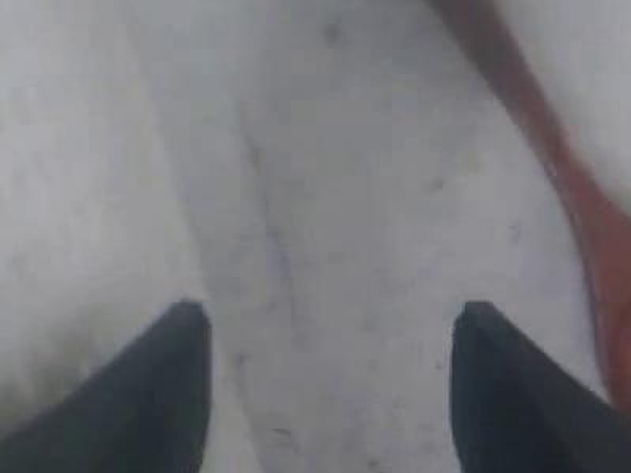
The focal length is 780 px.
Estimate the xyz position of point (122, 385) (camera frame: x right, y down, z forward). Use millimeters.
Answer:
(-22, 17, 90)

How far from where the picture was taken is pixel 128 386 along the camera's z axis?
90mm

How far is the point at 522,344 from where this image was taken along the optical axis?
0.330 feet

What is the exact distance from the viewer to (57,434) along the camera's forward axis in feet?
0.261

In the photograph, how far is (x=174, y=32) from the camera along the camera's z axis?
6.58 inches

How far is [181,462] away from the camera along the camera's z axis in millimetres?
103

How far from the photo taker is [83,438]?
79 millimetres

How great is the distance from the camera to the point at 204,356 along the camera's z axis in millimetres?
115

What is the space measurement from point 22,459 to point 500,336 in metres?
0.060

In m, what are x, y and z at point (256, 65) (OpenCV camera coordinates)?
(-0.013, -0.038, 0.170)

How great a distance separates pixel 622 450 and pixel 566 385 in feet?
0.051

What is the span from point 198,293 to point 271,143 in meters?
0.040

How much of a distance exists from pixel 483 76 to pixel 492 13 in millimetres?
14

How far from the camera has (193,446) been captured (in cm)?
11.0

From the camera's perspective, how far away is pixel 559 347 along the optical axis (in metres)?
0.192

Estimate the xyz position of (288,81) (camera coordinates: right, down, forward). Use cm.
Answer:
(-0.6, -3.4, 17.1)

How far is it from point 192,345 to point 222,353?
0.089 metres
